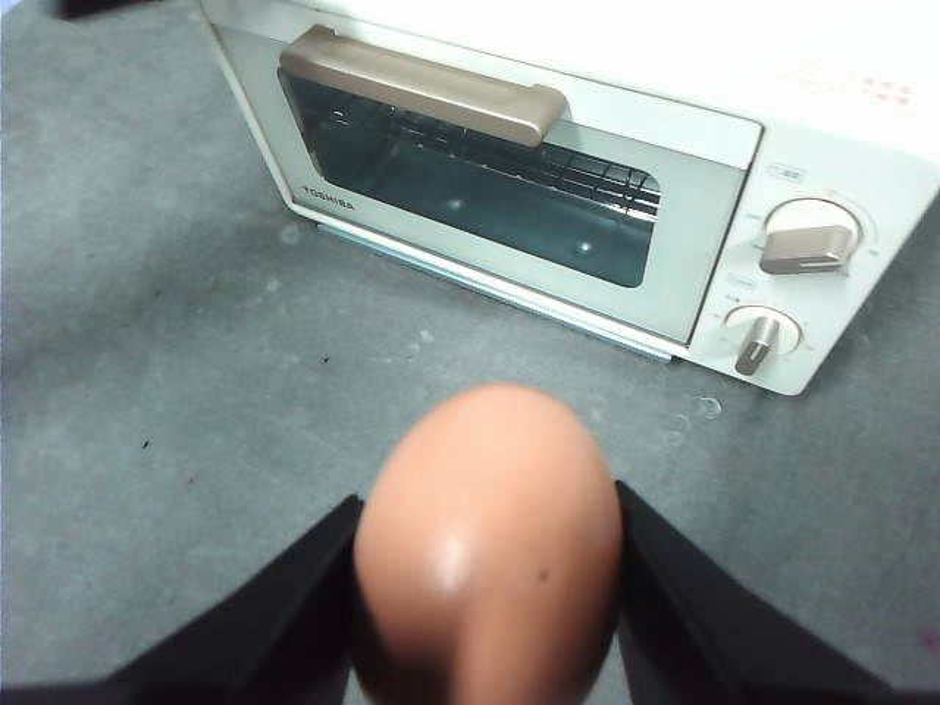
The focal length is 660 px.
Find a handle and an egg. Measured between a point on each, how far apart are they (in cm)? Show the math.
Handle: at (491, 106), depth ≈ 27.7 cm
Egg: at (491, 532), depth ≈ 9.2 cm
Gap across the image ≈ 12.7 cm
Depth gap = 27.7 - 9.2 = 18.5 cm
Total distance = sqrt(gap across the image^2 + depth gap^2) = sqrt(12.7^2 + 18.5^2) = 22.4 cm
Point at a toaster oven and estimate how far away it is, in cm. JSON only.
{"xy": [696, 190], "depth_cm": 29.1}
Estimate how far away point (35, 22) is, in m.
0.680
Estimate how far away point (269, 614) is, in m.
0.080
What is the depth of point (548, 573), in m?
0.091
